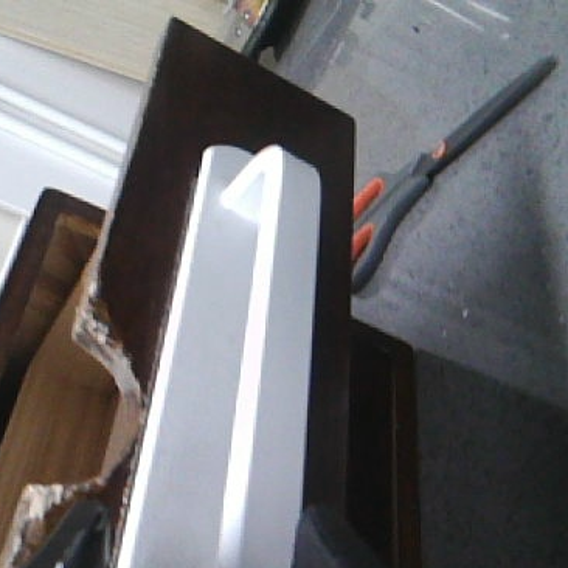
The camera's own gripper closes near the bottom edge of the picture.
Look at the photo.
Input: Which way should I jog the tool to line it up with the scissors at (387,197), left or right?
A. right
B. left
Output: A.
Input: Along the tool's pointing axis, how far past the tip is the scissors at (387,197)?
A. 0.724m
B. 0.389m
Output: B.
